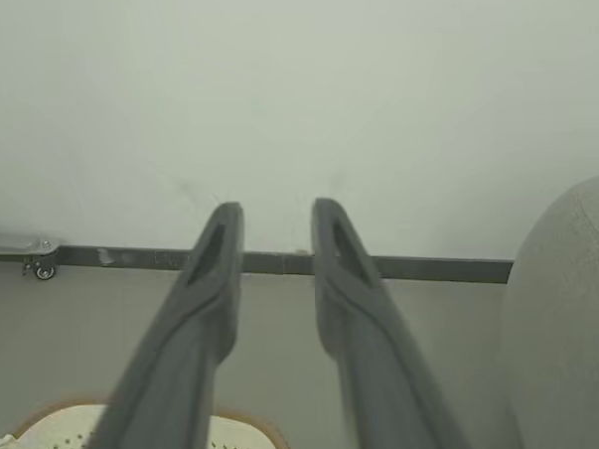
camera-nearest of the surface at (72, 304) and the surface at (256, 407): the surface at (256, 407)
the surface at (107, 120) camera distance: 82.6cm
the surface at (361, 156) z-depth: 79.6cm
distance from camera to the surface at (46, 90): 81.2cm
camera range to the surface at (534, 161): 75.8cm
